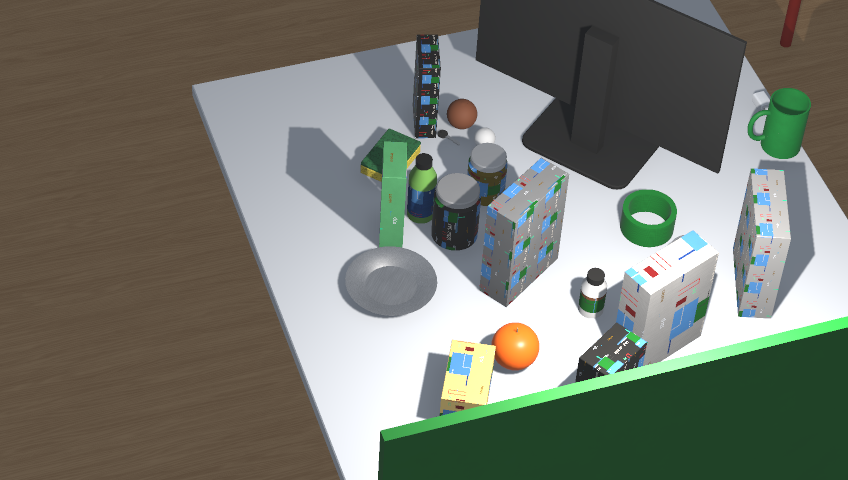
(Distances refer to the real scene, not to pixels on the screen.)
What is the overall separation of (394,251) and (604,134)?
0.472 metres

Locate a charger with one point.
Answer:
(761, 100)

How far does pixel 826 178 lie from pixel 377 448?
1.832m

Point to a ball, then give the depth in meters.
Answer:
(462, 114), 4.020 meters

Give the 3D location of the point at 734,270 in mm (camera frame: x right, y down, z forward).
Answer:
(546, 54, 3855)

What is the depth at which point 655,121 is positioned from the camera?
3.918 m

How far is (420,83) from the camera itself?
12.914 ft

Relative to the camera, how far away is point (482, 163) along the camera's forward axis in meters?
3.863

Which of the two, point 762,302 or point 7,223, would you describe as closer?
point 762,302

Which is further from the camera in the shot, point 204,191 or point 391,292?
point 204,191

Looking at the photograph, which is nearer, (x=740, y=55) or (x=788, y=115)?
(x=740, y=55)

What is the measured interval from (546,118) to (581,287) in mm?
460

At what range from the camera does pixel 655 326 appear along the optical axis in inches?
142.07

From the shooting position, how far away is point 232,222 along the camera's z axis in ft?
15.895

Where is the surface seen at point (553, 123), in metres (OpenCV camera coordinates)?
(0.240, -0.216, 4.068)

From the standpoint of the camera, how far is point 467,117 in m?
4.022

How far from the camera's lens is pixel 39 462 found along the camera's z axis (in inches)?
172.64

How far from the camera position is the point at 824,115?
16.927 ft

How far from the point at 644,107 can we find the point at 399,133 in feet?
1.478
